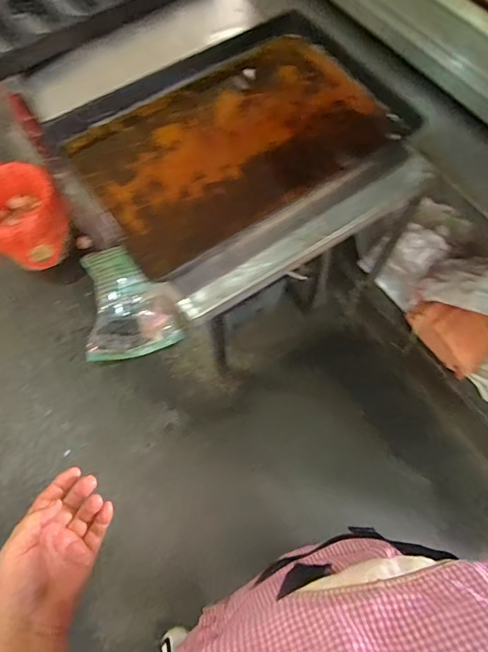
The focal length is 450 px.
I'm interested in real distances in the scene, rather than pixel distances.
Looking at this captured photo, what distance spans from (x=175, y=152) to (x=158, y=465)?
2.966 ft

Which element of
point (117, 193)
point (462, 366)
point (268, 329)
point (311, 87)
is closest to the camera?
point (117, 193)

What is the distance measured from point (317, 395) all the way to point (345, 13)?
102.3 centimetres

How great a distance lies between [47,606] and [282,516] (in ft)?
3.453

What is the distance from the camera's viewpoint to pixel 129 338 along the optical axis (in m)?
1.455

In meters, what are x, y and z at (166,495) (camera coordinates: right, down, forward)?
(-0.226, 0.495, 1.318)

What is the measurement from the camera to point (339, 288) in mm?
1425

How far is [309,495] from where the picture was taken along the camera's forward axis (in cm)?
135.0

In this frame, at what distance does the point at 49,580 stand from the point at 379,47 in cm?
116.1

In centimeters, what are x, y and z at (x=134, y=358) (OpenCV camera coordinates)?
(-35.4, 10.4, 143.8)

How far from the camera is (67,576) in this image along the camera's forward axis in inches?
15.69

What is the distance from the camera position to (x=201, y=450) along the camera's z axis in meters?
1.372

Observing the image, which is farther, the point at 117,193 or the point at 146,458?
the point at 146,458

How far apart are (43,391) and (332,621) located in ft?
4.285

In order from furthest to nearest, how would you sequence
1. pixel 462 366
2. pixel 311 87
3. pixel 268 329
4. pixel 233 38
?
pixel 268 329 → pixel 462 366 → pixel 233 38 → pixel 311 87

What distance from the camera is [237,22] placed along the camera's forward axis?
3.342ft

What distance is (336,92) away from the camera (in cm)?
89.1

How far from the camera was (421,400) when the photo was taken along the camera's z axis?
1.385 meters

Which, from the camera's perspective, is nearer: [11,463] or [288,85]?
[288,85]

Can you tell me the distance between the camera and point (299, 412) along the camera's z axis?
1401mm

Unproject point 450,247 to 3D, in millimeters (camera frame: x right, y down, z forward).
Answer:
(589, -224, 1279)

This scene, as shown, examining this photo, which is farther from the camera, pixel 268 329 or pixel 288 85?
pixel 268 329

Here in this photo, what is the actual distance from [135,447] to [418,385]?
2.886 ft
